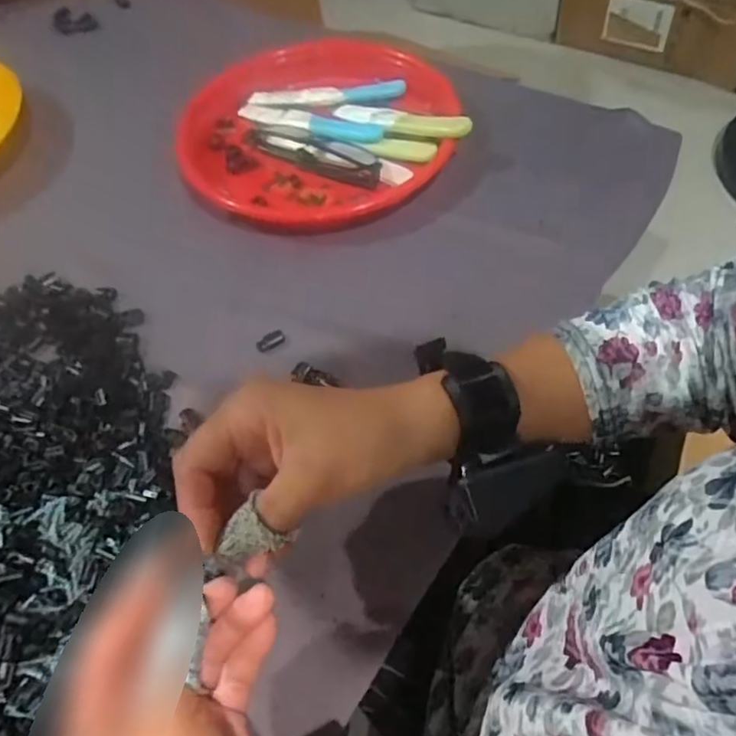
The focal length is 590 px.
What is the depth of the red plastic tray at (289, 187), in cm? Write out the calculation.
Opposite edges: (180, 171), (461, 101)
Actual size ≈ 27.3 cm
Size in pixels = √((461 − 180)² + (171 − 101)²) = 290 px
Depth = focal length × actual size ÷ size in pixels = 590 × 27.3 ÷ 290 = 55.5 cm
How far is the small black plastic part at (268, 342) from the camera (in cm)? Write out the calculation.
Opposite edges: (256, 349), (284, 333)
Actual size ≈ 2.4 cm
Size in pixels = √((284 − 256)² + (349 − 333)²) = 32 px
Depth = focal length × actual size ÷ size in pixels = 590 × 2.4 ÷ 32 = 44.2 cm
